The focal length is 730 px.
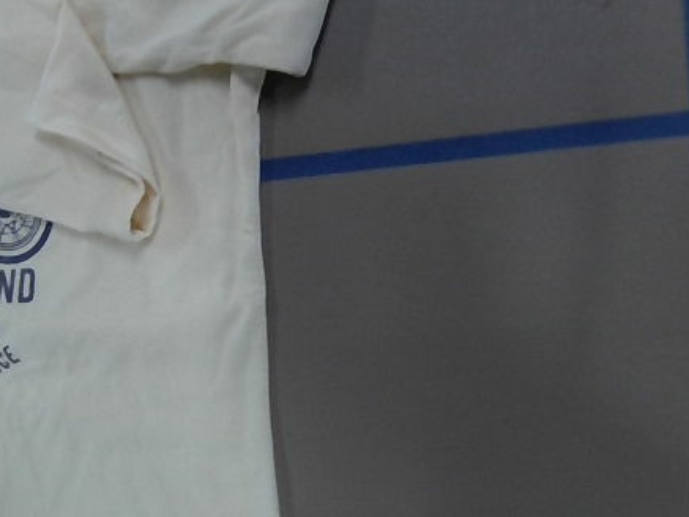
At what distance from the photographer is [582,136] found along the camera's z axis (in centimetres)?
30.2

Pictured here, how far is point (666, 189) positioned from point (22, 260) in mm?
292

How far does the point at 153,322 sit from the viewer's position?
1.118ft

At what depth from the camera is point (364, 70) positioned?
12.38 inches

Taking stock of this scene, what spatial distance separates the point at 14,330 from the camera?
1.150 ft

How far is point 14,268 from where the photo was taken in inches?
13.79

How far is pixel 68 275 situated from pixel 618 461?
26.1 cm

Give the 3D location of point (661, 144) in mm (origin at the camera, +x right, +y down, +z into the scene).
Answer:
(128, -46, 298)

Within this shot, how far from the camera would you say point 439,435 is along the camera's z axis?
326 millimetres

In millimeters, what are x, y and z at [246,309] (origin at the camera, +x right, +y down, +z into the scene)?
(-45, 23, 332)

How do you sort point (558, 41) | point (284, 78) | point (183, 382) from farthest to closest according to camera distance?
point (183, 382)
point (284, 78)
point (558, 41)

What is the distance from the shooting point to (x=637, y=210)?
30.2 centimetres

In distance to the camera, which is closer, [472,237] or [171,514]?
[472,237]

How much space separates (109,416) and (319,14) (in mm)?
212

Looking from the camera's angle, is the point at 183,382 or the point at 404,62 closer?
the point at 404,62

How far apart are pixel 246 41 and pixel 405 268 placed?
0.120 m

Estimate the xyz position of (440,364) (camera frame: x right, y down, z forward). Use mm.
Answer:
(42, 47, 322)

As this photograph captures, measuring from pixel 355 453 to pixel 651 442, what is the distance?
0.126 metres

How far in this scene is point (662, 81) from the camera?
29.5cm

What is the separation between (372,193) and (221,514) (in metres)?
0.168

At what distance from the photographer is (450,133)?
0.311m

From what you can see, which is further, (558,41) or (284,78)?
(284,78)

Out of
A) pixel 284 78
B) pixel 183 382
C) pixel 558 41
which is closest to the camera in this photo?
pixel 558 41
